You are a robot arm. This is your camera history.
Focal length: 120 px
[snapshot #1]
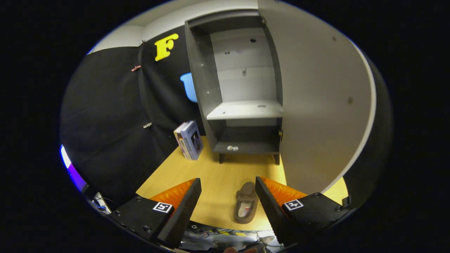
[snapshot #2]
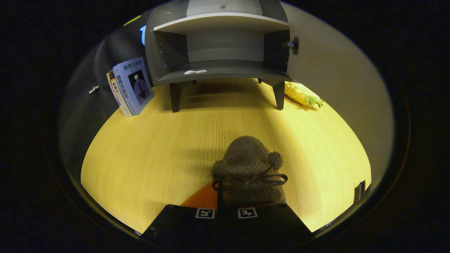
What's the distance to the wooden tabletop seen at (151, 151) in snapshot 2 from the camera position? Looks like 22.8 centimeters.
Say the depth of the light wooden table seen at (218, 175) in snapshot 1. 56.8 centimeters.
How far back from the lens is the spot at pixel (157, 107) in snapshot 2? It's 37.9 centimeters away.
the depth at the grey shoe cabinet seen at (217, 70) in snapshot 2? Close to 24.7 centimeters.
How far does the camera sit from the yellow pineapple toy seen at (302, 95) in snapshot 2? Roughly 33.0 centimeters from the viewpoint.
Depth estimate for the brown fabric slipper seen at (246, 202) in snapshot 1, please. I'd say 34.7 centimeters.
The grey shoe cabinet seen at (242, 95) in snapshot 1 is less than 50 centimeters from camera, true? No
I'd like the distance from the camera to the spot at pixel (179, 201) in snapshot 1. Estimated at 7.7 centimeters.
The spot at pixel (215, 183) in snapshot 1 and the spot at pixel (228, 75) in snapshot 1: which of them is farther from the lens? I'd go with the spot at pixel (228, 75) in snapshot 1.
